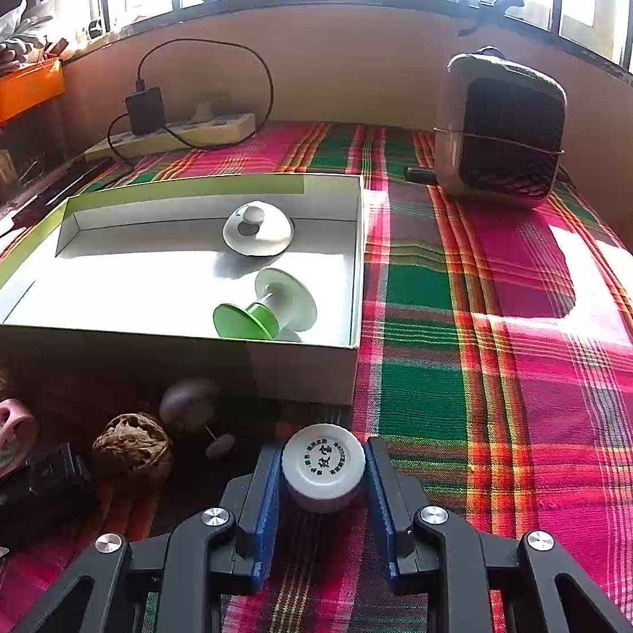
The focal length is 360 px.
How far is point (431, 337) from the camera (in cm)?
16.6
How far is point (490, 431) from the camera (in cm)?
13.3
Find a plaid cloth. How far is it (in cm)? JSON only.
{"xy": [529, 375], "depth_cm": 15.1}
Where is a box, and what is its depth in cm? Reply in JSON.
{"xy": [117, 283], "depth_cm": 19.5}
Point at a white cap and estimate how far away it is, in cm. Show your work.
Location: (323, 458)
Endpoints: (323, 423), (323, 512)
Size in pixels = 512 − 423 = 89 px
Actual size ≈ 2.9 cm
Distance = focal length × actual size ÷ size in pixels = 360 × 2.9 ÷ 89 = 11.7 cm
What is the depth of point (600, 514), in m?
0.104
